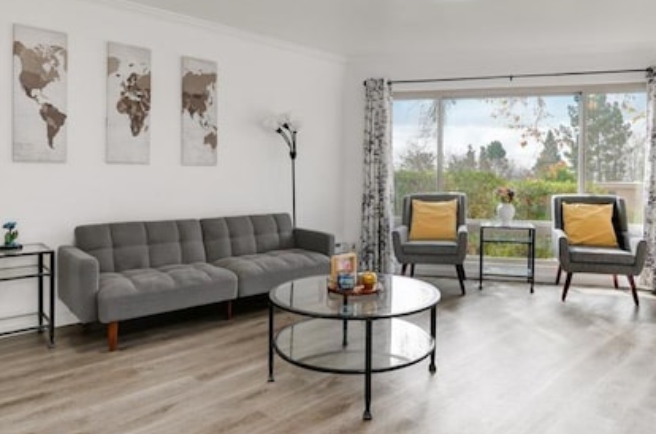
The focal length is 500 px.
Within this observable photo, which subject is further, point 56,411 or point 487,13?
point 487,13

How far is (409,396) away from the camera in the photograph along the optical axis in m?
2.67

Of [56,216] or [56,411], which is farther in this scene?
[56,216]

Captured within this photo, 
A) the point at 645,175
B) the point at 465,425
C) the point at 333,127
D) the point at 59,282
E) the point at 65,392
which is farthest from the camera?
the point at 333,127

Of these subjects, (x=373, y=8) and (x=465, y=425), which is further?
(x=373, y=8)

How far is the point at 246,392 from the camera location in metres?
2.82

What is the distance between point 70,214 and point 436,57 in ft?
13.1

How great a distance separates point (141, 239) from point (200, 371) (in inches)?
57.6

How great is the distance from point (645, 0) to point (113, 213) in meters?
4.56

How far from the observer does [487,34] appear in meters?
4.65

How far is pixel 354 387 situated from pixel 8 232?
2.53 metres

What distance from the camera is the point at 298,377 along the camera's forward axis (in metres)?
2.97

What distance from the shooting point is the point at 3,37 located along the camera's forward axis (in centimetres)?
363

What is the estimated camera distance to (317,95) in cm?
577

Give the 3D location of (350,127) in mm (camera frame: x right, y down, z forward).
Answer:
(297, -1100, 6062)

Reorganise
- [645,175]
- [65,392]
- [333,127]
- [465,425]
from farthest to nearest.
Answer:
[333,127]
[645,175]
[65,392]
[465,425]

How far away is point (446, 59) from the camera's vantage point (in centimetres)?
559

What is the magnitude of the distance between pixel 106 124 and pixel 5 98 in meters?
0.69

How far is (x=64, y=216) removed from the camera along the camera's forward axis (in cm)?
402

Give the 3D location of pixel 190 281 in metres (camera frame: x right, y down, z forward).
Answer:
(-0.96, 0.45, 3.74)

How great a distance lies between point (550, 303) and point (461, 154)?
210cm

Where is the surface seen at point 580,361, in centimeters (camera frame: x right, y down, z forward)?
(158, 90, 304)

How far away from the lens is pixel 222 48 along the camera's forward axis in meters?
4.84
